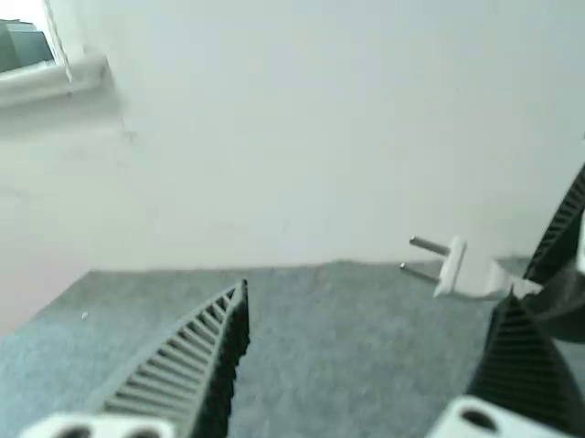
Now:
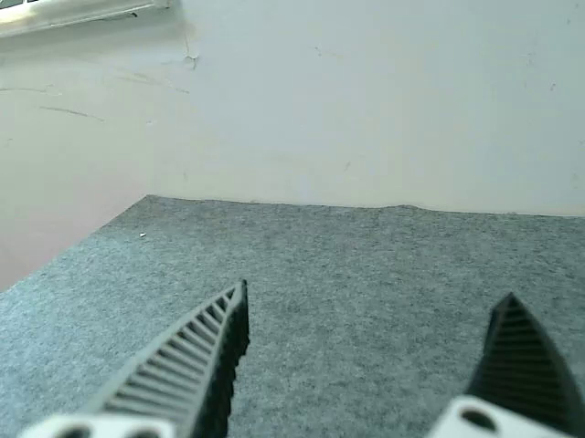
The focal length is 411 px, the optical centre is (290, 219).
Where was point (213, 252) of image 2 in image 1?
[159, 328]
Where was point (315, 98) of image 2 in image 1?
[251, 167]
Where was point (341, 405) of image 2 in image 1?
out of view
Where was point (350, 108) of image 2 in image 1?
[284, 174]
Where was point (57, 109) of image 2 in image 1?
out of view
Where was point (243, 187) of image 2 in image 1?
[188, 255]
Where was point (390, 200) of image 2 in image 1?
[331, 257]
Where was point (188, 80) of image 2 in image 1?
[126, 156]
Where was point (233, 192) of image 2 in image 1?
[178, 260]
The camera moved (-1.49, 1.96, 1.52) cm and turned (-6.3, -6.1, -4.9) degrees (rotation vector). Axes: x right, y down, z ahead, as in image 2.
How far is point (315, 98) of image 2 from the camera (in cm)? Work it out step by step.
Match in image 1: (251, 167)
Lens distortion: small
Without the rotation = (251, 167) rotated by (6.3, 6.1, 4.9) degrees = (301, 119)
Disparity in y = 119 - 98 = 21 px
Pixels from centre = 119 - 219 = -100 px
Depth = (focal length * move down - pixels from centre * move ahead) / disparity = (411 * 1.96 - (-100) * 1.52) / 21 = (805.56 - (-152)) / 21 = 957.56 / 21 = 45.6 cm
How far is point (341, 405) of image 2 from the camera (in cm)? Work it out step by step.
Match in image 1: out of view, so can't triangulate
Estimated depth ~ 25.4 cm
